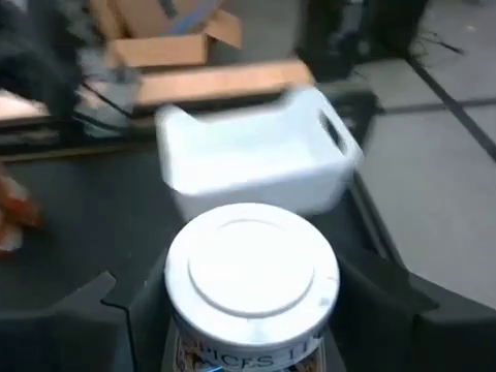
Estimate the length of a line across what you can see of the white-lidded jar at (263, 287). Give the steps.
Real span ≈ 4.2 cm
Edge pixels: (166, 287), (338, 287)
Span in the image = 338 - 166 = 172 px
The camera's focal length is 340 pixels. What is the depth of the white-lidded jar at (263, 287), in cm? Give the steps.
Depth = focal length × real span / span in the image = 340 × 4.2 / 172 = 8.3 cm
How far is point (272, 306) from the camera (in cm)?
7.6
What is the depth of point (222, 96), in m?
0.550
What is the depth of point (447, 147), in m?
1.629
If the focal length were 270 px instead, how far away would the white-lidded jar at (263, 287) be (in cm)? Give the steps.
Depth = focal length × real span / span in the image = 270 × 4.2 / 172 = 6.6 cm
